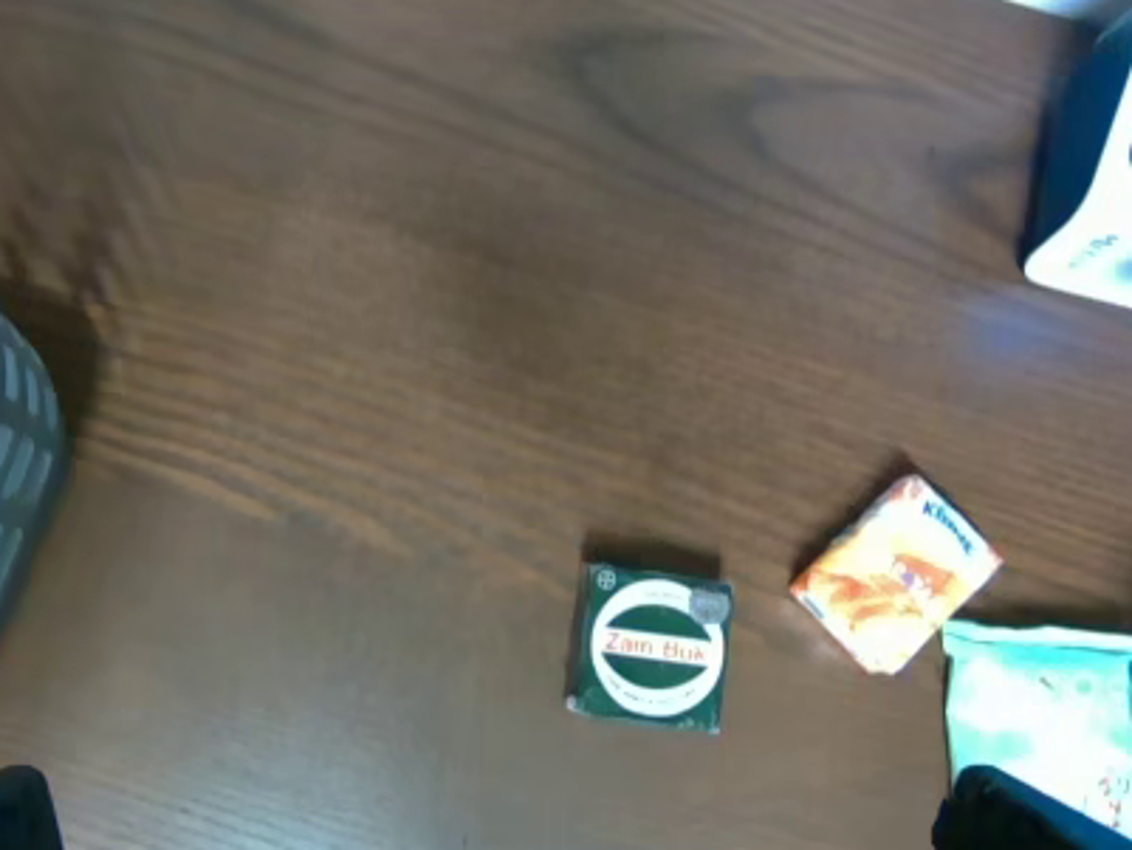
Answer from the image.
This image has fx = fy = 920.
Teleop here, how wide is the orange packet so I can set the jaws?
1) 3 in
2) 4 in
3) 2 in
4) 7 in
Answer: 3)
distance camera the orange packet
1) 15 in
2) 7 in
3) 2 in
4) 3 in
Answer: 1)
Determine the length of the orange packet.
1) 2 in
2) 3 in
Answer: 2)
